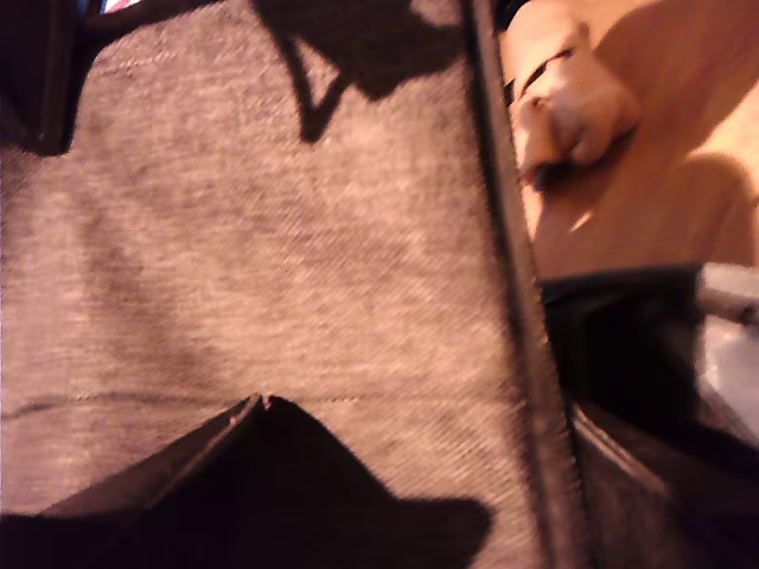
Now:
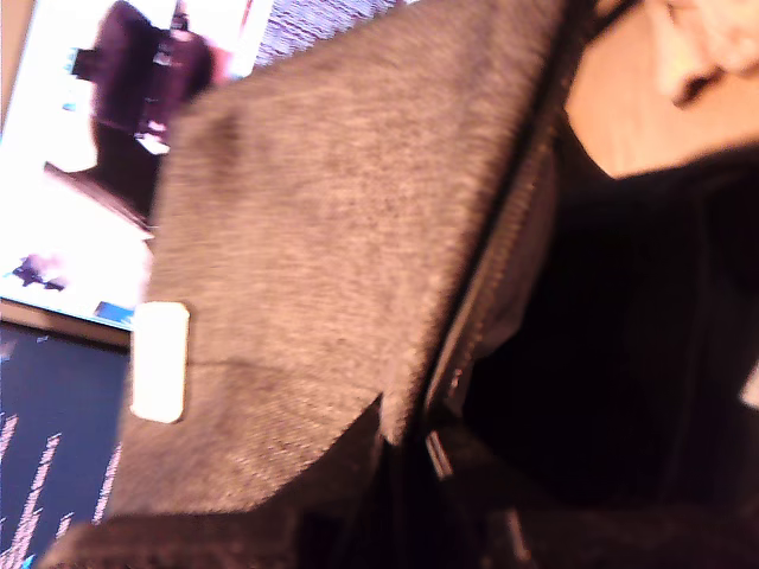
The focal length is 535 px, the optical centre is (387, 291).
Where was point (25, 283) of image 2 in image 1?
out of view
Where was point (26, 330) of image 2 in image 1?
out of view
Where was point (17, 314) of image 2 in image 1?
out of view
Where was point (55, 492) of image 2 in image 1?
out of view
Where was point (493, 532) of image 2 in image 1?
on the gripper
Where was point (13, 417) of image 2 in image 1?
out of view
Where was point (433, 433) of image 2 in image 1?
on the gripper
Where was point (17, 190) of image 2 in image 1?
out of view
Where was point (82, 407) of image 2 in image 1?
out of view
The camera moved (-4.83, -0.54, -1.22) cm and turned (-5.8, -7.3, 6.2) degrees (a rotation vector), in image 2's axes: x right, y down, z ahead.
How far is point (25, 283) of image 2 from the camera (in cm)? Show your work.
Same point in image 1: out of view, so can't triangulate
Estimated depth ≈ 48.1 cm
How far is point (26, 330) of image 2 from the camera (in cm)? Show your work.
Same point in image 1: out of view, so can't triangulate
Estimated depth ≈ 48.6 cm
